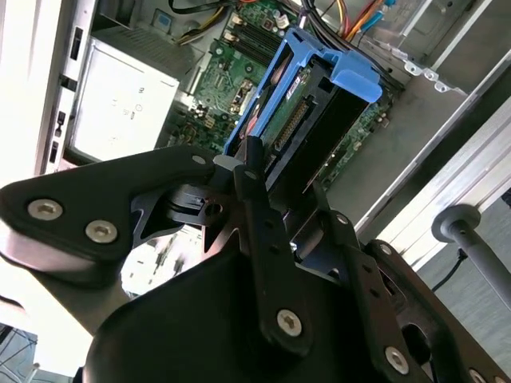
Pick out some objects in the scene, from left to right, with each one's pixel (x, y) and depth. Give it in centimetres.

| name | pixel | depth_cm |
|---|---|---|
| green circuit board | [227, 73] | 41.3 |
| green circuit board | [273, 136] | 13.8 |
| green circuit board | [366, 122] | 44.3 |

